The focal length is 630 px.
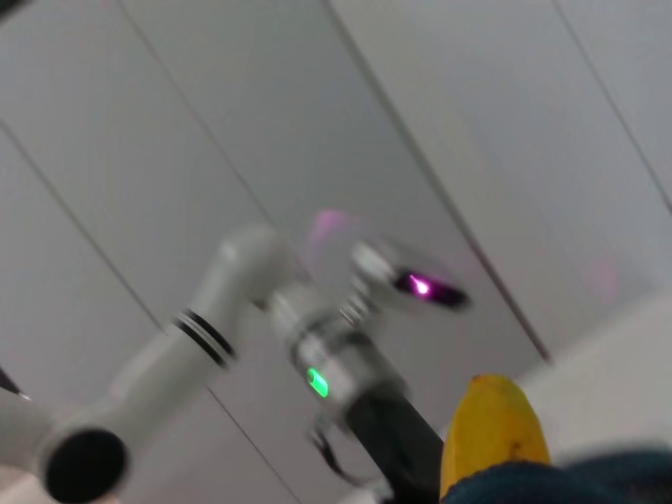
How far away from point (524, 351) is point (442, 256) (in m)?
0.313

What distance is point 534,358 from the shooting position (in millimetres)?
1524

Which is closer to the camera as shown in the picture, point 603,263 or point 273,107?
point 603,263

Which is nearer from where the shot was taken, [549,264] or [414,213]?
[549,264]

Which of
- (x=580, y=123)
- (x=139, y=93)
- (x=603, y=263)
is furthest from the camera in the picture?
(x=139, y=93)

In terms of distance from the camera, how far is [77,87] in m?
1.308

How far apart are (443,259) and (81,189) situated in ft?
2.640

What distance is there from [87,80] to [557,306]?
40.74 inches

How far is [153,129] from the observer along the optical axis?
4.399 feet

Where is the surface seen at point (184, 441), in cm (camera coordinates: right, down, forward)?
(-38.6, 45.4, 155.5)

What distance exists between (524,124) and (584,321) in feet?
1.541

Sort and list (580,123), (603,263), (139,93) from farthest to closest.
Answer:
(139,93)
(603,263)
(580,123)

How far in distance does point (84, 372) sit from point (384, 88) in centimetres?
93.5

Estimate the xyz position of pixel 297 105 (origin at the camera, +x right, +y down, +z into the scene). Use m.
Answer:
(-0.096, -0.316, 1.346)

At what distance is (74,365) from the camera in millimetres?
1477

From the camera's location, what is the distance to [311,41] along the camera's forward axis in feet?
4.322

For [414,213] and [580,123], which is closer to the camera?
[580,123]

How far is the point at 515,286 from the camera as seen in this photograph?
137.4 cm

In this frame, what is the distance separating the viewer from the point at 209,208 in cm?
139.1

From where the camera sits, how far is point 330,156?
1.376 metres

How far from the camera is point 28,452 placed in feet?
1.471

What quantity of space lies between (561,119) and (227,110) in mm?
794

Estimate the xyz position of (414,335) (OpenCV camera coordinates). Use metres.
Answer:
(0.168, 0.191, 1.500)
